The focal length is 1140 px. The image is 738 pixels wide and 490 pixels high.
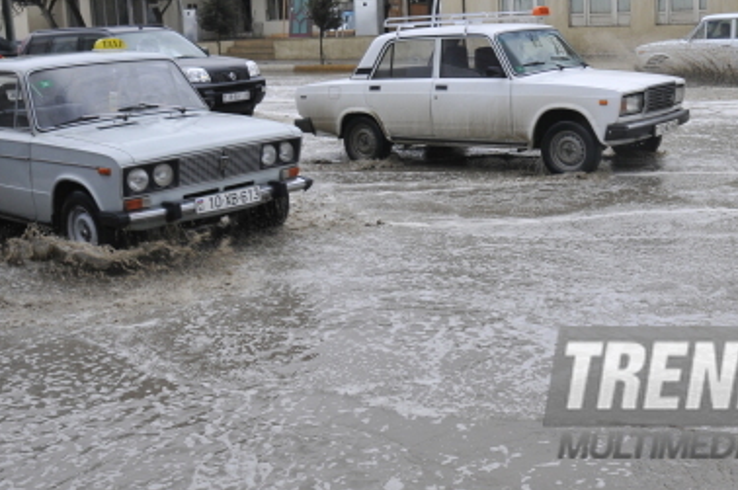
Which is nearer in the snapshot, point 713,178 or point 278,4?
point 713,178

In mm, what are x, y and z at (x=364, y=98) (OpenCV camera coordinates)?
(-55, -1647, 12801)

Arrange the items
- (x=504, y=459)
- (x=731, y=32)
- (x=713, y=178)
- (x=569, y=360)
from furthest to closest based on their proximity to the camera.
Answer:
(x=731, y=32) → (x=713, y=178) → (x=569, y=360) → (x=504, y=459)

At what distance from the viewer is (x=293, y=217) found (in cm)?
990

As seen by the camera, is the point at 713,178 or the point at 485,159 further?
the point at 485,159

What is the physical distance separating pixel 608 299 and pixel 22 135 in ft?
15.5

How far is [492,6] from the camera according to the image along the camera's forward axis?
3260 cm

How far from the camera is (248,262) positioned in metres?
8.39

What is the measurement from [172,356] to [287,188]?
9.41ft

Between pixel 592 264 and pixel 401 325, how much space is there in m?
1.76

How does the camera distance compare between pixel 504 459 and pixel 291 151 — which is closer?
pixel 504 459

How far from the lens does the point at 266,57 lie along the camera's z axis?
1517 inches

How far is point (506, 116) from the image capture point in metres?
11.6

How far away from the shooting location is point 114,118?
8.96 metres

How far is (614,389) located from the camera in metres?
5.37

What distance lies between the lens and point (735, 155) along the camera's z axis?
12.3 metres

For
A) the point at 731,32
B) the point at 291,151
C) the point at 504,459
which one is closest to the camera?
the point at 504,459

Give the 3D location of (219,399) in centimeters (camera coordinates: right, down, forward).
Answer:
(-71, 74, 561)

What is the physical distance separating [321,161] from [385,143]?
1.22 metres

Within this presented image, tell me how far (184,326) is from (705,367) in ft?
10.1

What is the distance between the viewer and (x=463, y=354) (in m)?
5.96

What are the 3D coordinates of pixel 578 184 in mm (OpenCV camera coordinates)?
(2031, -584, 10906)

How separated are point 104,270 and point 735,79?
51.1 ft
